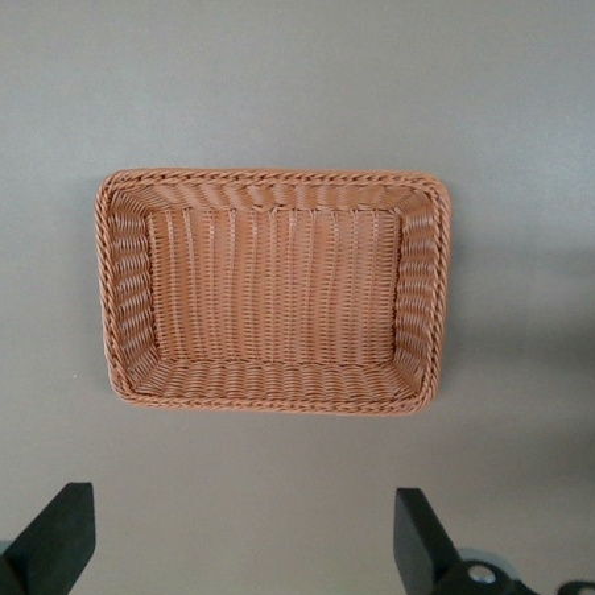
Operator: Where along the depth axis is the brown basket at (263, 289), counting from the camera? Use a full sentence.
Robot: The brown basket at (263, 289) appears at a camera distance of 0.572 meters.
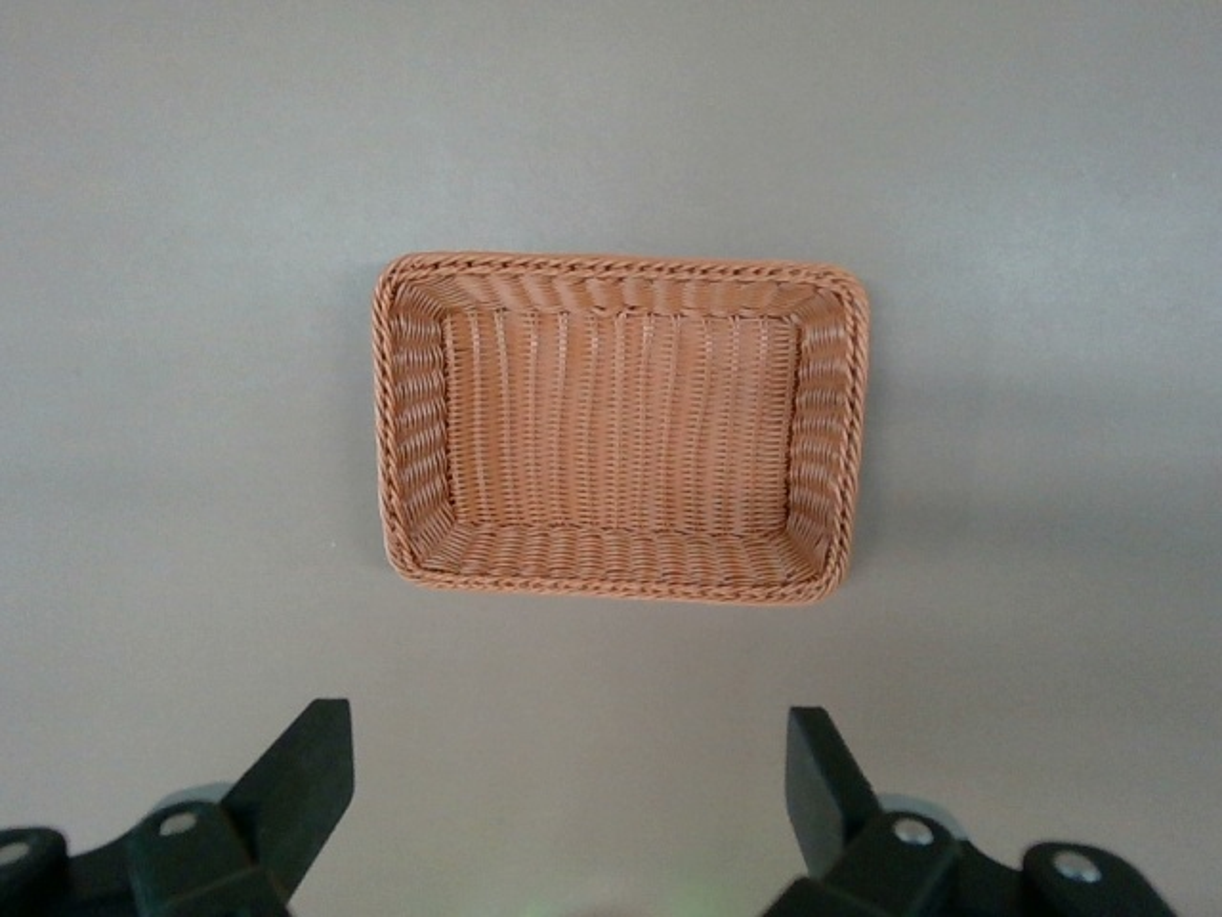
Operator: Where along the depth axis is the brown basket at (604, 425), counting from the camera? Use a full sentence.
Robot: The brown basket at (604, 425) appears at a camera distance of 0.588 meters.
